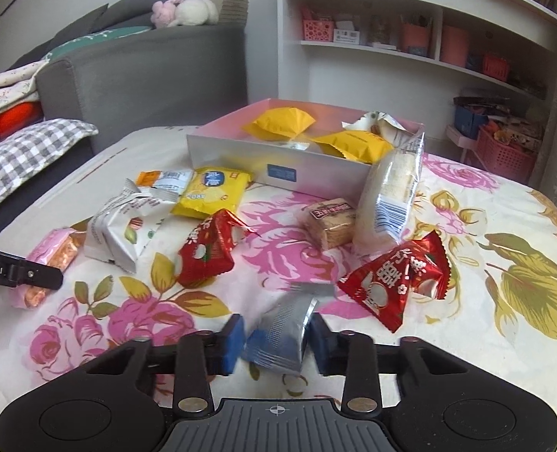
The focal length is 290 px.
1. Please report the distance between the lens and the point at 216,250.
0.186m
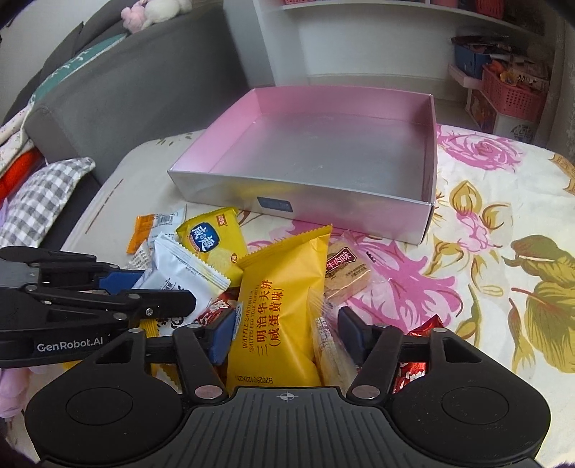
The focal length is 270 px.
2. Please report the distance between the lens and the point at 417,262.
0.188m
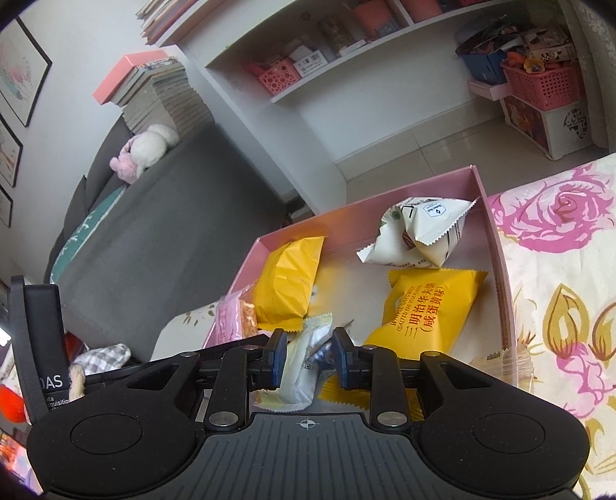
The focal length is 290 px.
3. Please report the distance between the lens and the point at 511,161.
0.654m
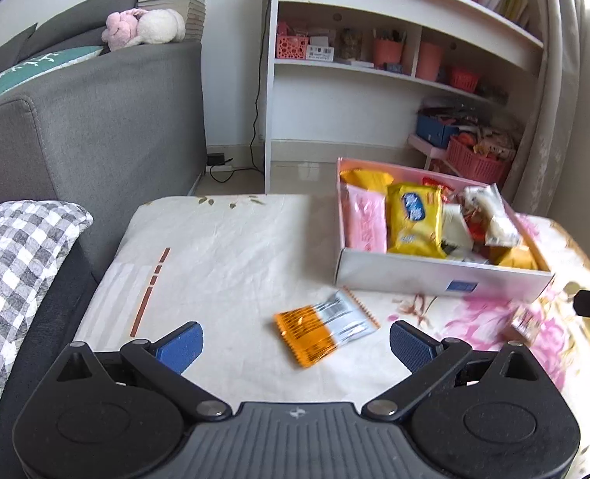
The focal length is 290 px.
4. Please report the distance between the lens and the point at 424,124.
1.072m
